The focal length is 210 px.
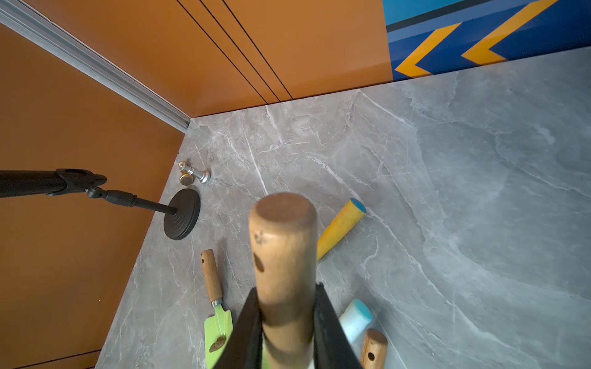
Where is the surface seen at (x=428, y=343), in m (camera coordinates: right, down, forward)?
(0.142, 0.155, 0.211)

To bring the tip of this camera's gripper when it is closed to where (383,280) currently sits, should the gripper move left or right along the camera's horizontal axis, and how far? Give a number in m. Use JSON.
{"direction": "right", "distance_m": 0.114}

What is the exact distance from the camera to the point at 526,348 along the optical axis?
17.9 cm

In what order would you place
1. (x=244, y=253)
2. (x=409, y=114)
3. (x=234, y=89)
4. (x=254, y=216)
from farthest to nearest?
(x=234, y=89) > (x=244, y=253) > (x=409, y=114) > (x=254, y=216)

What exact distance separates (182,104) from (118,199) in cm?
32.6

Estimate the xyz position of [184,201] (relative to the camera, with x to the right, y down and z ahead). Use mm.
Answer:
(-244, 47, 485)

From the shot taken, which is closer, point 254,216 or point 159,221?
point 254,216

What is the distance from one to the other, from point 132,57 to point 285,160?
16.43 inches

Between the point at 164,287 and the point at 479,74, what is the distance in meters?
0.650

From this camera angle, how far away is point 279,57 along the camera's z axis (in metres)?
0.368

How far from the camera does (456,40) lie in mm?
271

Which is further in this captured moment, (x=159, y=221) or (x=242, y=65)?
(x=159, y=221)

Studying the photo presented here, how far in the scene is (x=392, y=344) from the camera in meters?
0.225

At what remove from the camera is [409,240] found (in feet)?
0.818

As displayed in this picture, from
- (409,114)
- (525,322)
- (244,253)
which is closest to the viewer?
(525,322)

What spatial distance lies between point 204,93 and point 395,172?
0.477 m

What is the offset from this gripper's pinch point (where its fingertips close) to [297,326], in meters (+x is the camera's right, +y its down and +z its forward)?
(0.002, -0.001, -0.020)

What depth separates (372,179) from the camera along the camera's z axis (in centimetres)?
29.6

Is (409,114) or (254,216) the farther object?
(409,114)

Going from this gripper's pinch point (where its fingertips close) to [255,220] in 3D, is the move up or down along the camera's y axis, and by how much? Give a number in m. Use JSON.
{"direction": "up", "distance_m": 0.039}

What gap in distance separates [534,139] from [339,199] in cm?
21.8

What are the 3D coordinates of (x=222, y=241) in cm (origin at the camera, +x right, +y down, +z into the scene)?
(-13.0, 11.2, 40.5)

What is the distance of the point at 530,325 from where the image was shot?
182 mm

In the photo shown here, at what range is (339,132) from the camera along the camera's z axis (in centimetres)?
35.1

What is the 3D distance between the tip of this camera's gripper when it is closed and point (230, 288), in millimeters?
310

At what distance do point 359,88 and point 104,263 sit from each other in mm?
721

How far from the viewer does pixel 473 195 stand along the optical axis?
23.3 cm
